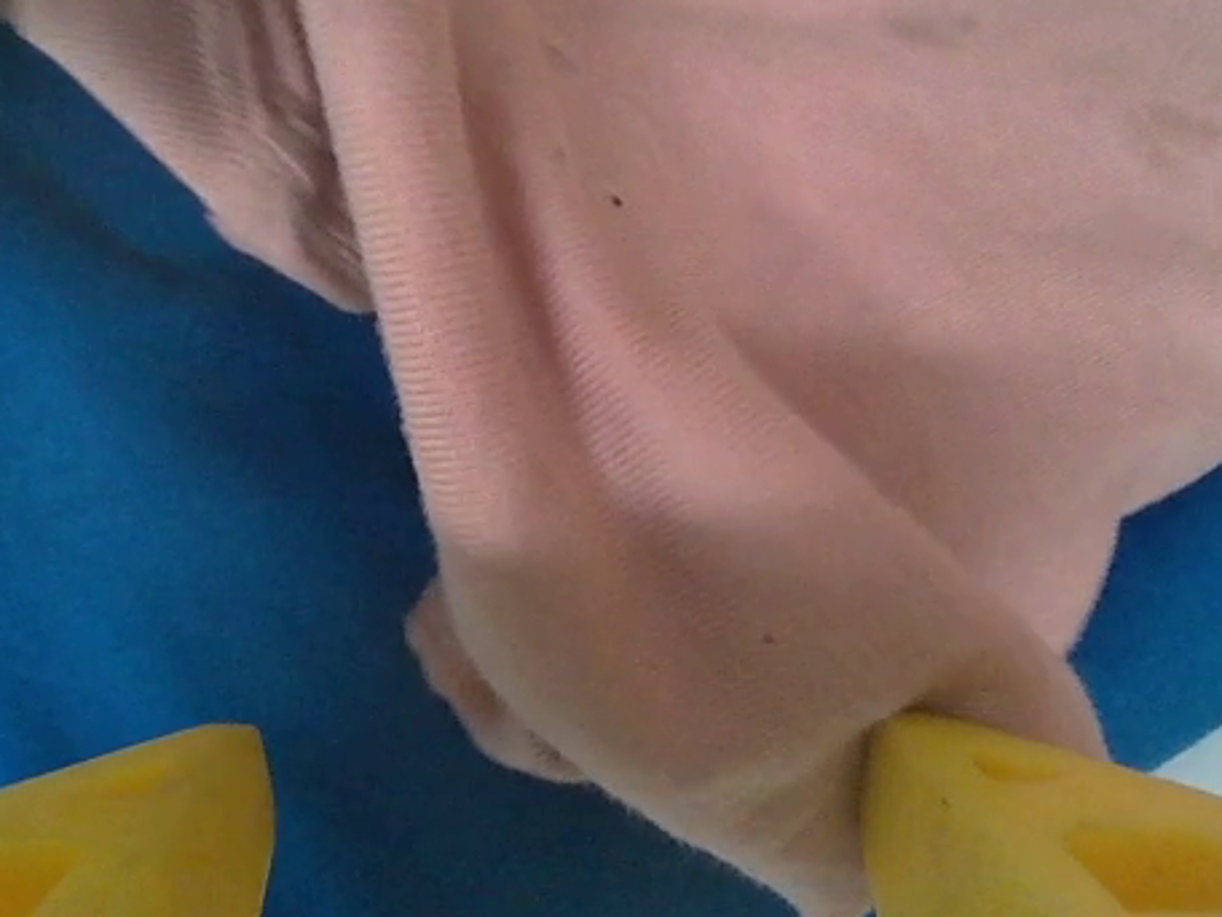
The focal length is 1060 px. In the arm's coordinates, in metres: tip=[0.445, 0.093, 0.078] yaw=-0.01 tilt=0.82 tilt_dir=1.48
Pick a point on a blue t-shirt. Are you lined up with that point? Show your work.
Blue t-shirt: at (87, 403)
Spot straight below the gripper: (564, 777)
Gap right in the picture: about -0.058 m
Gap up in the picture: about 0.046 m
Picture right, in the arm's axes = (cos(yaw), sin(yaw)) = (cos(-0.01), sin(-0.01)) = (1.000, -0.010)
Picture up, in the arm's axes = (-sin(yaw), cos(yaw)) = (0.010, 1.000)
Move = gap right * picture right + gap up * picture up = -0.058 * (1.000, -0.010) + 0.046 * (0.010, 1.000) = (-0.058, 0.047) m
Goal = tip + move = (0.445, 0.093) + (-0.058, 0.047) = (0.387, 0.140) m
Length of the move = sqrt((-0.058)^2 + 0.047^2) = 0.075 m
Lined up (within 0.02 m)? 0.075 >= 0.02, so no
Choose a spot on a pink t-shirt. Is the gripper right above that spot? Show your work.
Pink t-shirt: at (810, 135)
Spot straight below the gripper: (564, 777)
Gap right in the picture: about 0.032 m
Gap up in the picture: about 0.073 m
Picture right, in the arm's axes = (cos(yaw), sin(yaw)) = (cos(-0.01), sin(-0.01)) = (1.000, -0.010)
Picture up, in the arm's axes = (-sin(yaw), cos(yaw)) = (0.010, 1.000)
Move = gap right * picture right + gap up * picture up = 0.032 * (1.000, -0.010) + 0.073 * (0.010, 1.000) = (0.033, 0.073) m
Goal = tip + move = (0.445, 0.093) + (0.033, 0.073) = (0.478, 0.166) m
Length of the move = sqrt(0.033^2 + 0.073^2) = 0.080 m
Lined up (within 0.02 m)? 0.080 >= 0.02, so no
